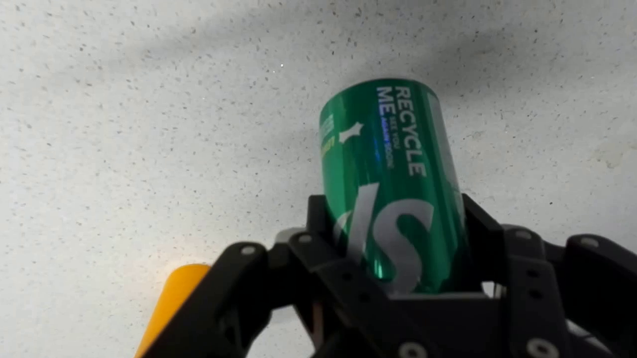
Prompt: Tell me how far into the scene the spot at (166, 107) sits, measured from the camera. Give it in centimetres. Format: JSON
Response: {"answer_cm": 26.2}

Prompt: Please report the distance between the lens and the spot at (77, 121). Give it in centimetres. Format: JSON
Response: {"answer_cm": 26.0}

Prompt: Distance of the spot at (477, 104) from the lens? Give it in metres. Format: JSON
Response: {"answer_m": 0.293}

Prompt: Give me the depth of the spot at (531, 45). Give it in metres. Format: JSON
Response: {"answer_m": 0.271}

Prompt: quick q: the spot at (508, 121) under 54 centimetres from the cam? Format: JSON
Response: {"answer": true}

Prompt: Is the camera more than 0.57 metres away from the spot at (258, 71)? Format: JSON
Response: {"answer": false}

